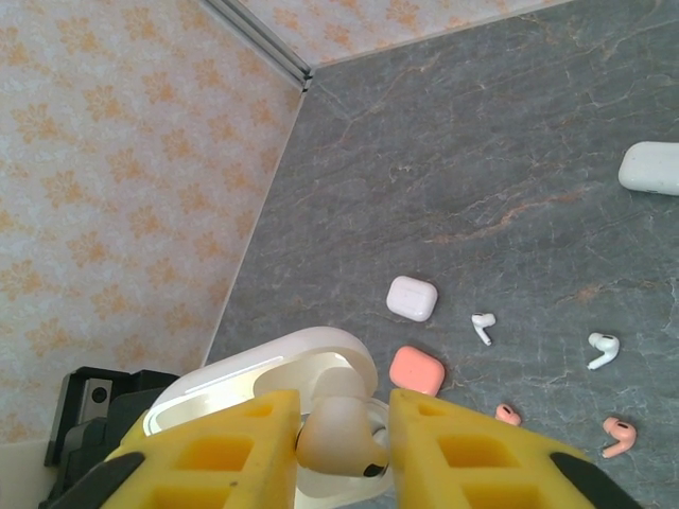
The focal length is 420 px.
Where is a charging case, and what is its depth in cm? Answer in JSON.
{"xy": [291, 361], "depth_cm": 10.8}
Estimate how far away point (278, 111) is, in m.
0.85
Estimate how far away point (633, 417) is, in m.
0.32
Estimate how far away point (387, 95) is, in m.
0.64
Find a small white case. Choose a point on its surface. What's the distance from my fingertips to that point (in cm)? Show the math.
Where the fingertips would meet: pixel (345, 407), depth ≈ 9.3 cm
Small white case: pixel (411, 297), depth ≈ 46.5 cm
Forward = object depth - fingertip depth = 46.5 - 9.3 = 37.2 cm
Right of the fingertips ≈ 7.5 cm
Down from the fingertips ≈ 1.7 cm
Total distance = √(forward² + right² + down²) = √(37.2² + 7.5² + 1.7²) = 38.0 cm
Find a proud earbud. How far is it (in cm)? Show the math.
Pixel: (605, 344)
Opposite edges: (603, 335), (603, 365)
Apparent size = 365 - 335 = 30 px
Actual size ≈ 2.5 cm
Depth = focal length · actual size / apparent size = 420 · 2.5 / 30 = 35.0 cm
